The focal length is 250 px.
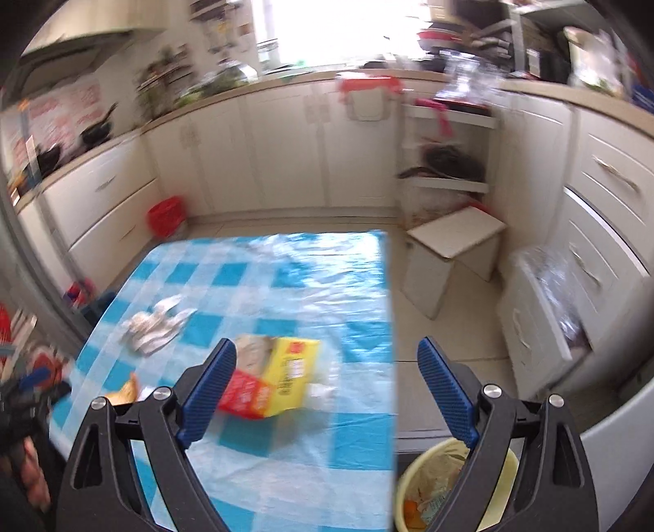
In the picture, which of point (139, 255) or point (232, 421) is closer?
point (232, 421)

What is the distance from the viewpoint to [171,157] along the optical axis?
120.1 centimetres

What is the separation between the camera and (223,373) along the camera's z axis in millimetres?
95

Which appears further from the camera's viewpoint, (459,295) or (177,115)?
(177,115)

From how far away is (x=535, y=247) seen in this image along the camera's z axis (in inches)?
18.71

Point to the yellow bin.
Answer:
(413, 483)

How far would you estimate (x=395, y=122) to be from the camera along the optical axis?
0.951 m

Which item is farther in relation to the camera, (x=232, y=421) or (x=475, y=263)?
(x=475, y=263)

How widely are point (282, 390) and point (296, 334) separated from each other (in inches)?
3.35

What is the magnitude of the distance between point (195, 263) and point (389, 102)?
954 mm

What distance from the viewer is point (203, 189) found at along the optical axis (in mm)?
1339

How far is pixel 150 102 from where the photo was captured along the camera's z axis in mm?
1220

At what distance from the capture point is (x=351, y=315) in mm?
304

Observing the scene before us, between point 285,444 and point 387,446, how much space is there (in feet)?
0.299

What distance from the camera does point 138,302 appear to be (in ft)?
1.179

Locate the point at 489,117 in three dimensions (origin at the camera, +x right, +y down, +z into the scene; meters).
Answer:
(0.599, -0.579, 0.644)

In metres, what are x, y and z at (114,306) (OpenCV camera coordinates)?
(-0.408, 0.061, 0.351)

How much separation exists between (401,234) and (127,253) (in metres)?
1.552
